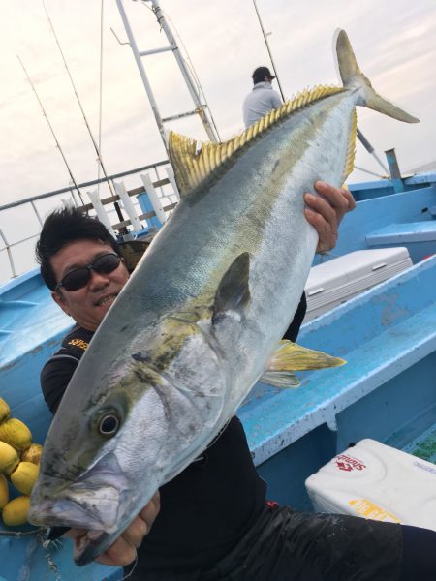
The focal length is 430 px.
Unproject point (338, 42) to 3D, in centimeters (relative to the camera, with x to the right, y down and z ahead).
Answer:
(77, -160, 276)

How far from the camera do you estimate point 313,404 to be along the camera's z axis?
2.84m

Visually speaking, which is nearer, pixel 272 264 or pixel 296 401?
pixel 272 264

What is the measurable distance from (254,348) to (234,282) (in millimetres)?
234

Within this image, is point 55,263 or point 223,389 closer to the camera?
point 223,389

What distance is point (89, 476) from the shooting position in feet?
3.66

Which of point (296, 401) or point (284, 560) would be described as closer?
point (284, 560)

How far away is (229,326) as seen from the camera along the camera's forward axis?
1.43 metres

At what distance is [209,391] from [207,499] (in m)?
0.70

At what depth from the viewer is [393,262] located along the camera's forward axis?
4.28m

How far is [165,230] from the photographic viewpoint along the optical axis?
1.60 metres

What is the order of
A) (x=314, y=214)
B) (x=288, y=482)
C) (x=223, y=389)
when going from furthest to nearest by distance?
(x=288, y=482) → (x=314, y=214) → (x=223, y=389)

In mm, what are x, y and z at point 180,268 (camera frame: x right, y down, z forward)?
(-126, -74, 1453)

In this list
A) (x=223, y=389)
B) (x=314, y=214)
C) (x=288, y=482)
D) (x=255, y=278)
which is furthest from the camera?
(x=288, y=482)

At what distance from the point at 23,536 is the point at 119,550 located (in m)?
1.77

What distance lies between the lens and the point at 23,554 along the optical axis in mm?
2551

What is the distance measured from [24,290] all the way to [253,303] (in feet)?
21.3

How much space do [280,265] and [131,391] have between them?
2.55 feet

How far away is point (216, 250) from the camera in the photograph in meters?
1.53

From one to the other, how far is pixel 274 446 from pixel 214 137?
20.9 feet

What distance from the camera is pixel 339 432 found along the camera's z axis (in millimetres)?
3016

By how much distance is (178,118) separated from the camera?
25.5ft

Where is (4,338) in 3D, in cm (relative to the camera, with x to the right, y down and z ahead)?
(-223, 50, 449)
